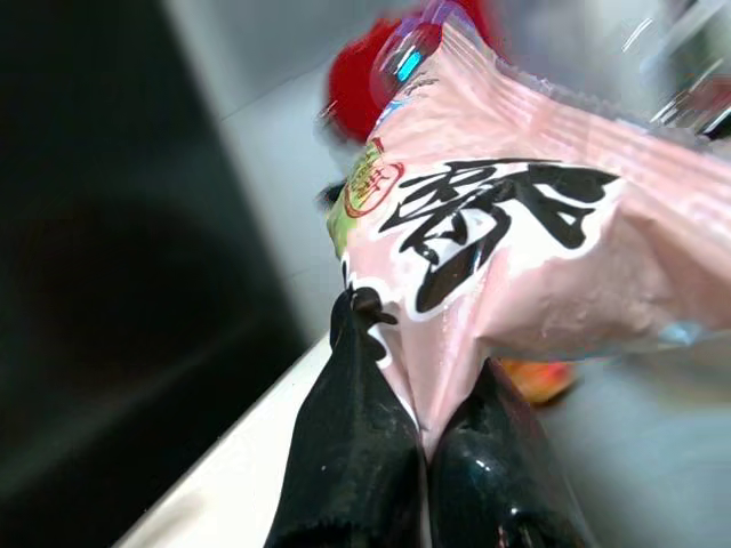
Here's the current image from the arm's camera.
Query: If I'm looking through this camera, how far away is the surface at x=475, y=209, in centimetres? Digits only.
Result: 7.4
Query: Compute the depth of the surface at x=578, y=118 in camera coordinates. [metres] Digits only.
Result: 0.089
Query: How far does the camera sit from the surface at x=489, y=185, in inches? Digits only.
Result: 3.1
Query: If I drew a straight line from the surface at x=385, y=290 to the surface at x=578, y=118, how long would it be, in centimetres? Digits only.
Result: 5.3
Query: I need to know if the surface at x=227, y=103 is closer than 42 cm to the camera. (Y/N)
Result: N
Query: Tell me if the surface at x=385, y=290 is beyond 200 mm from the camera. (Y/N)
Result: N
